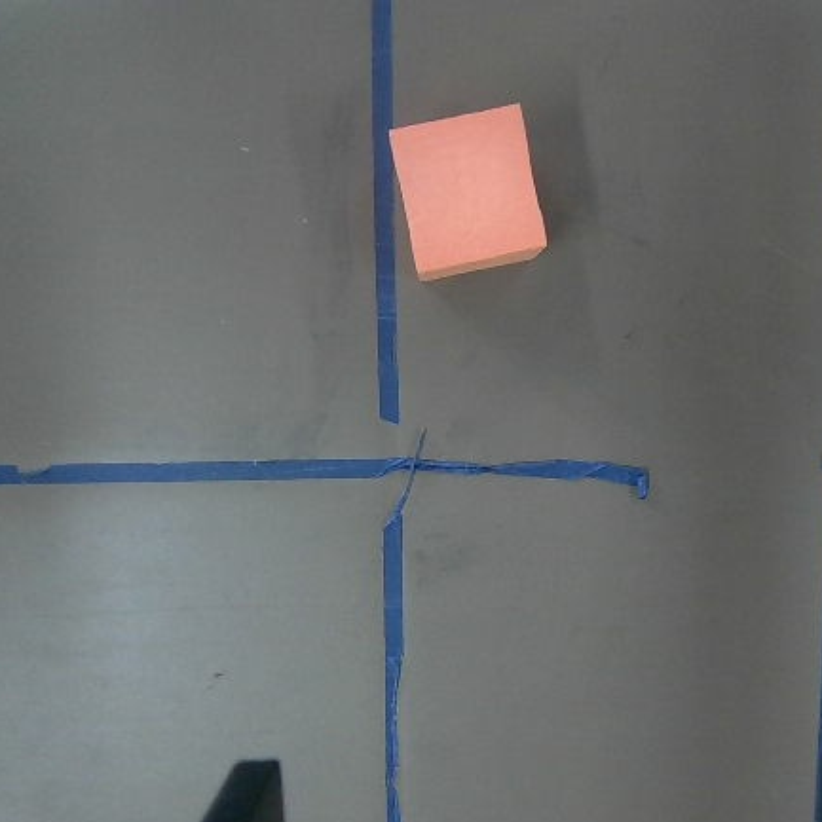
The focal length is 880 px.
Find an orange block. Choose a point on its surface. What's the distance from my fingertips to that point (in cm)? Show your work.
Where the fingertips would meet: at (545, 776), depth ≈ 16.0 cm
Orange block: at (467, 190), depth ≈ 39.0 cm
Forward = object depth - fingertip depth = 39.0 - 16.0 = 23.0 cm
Right of the fingertips ≈ -1.7 cm
Down from the fingertips ≈ -17.6 cm
Distance = √(forward² + right² + down²) = √(23.0² + (-1.7)² + (-17.6)²) = 29.0 cm
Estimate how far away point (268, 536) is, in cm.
45.9
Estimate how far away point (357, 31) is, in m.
0.431
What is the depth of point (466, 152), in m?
0.389
